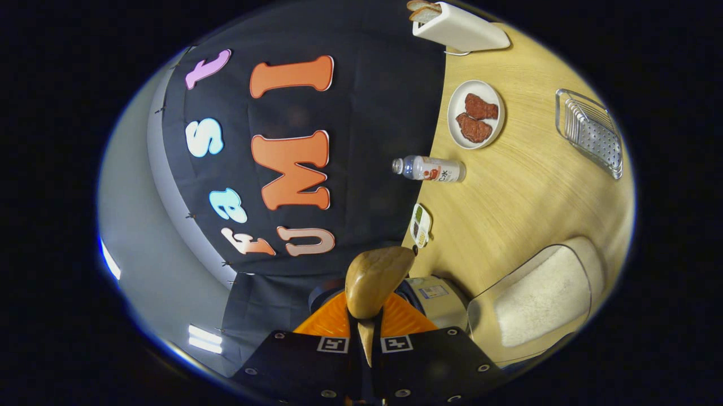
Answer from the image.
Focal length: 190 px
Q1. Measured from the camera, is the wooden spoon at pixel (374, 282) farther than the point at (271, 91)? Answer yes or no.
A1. No.

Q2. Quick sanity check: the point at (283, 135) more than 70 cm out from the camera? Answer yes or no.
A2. No.

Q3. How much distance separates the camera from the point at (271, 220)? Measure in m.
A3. Estimated at 0.791 m.

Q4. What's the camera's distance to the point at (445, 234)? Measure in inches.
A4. Looks like 19.9 in.

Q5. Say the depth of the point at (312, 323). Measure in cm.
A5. Looks like 8.2 cm.

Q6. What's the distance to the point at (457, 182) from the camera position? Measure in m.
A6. 0.422 m, roughly.

